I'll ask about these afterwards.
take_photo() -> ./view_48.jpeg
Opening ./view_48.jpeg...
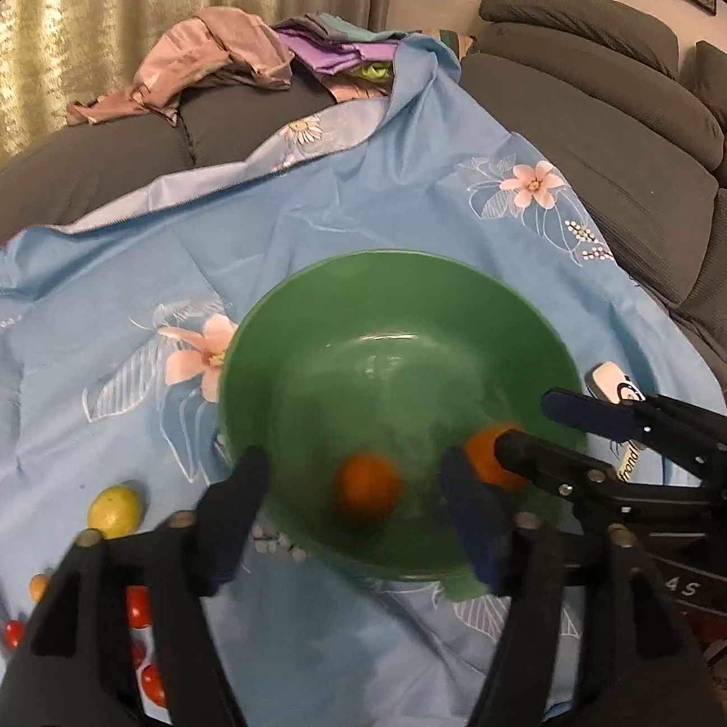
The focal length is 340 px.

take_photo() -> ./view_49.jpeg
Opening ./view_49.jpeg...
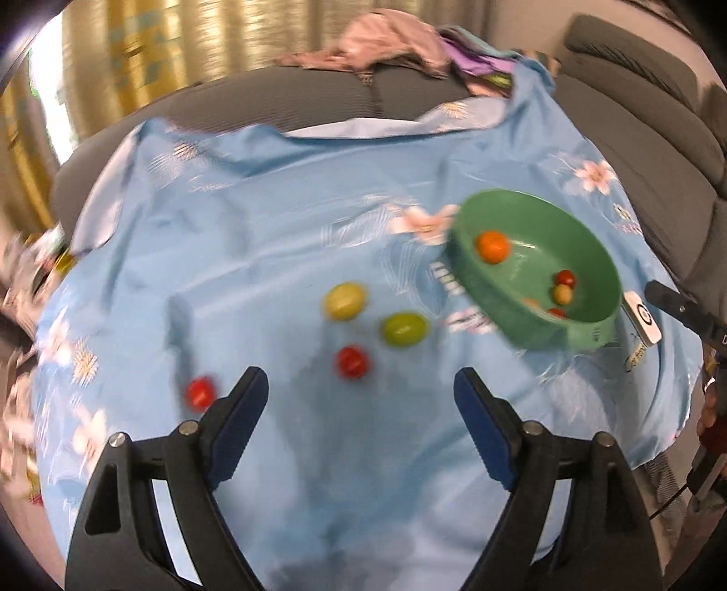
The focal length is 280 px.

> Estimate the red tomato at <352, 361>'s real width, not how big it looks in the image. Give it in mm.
28
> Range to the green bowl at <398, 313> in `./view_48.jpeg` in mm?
272
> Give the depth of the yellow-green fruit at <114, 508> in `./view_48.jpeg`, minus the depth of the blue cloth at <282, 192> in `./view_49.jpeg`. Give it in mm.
-256
